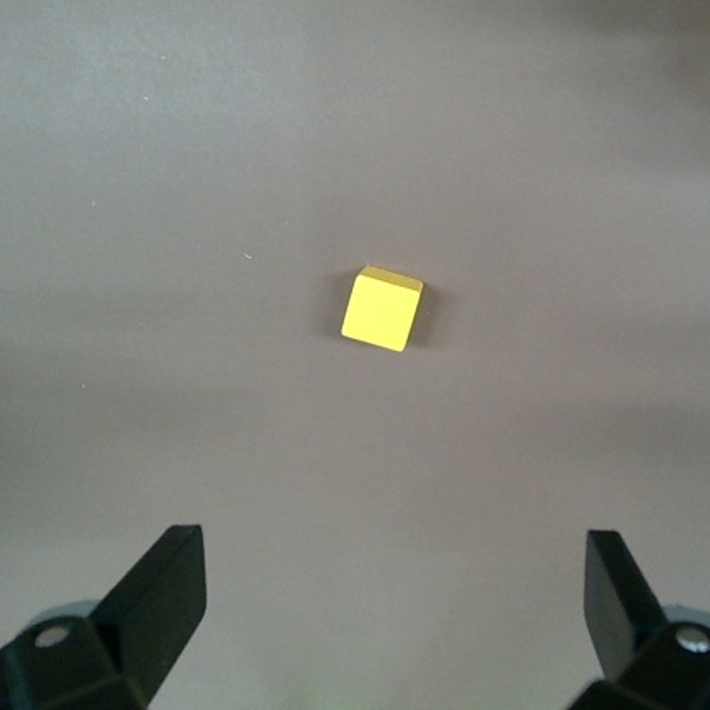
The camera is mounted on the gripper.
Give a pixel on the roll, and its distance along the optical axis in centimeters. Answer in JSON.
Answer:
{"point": null, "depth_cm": null}
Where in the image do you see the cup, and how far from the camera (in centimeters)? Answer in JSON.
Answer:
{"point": null, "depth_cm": null}
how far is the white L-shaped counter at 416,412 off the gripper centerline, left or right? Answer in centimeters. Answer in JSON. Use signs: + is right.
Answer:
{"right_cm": null}
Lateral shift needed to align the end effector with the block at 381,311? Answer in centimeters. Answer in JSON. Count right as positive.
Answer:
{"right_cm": -3.3}
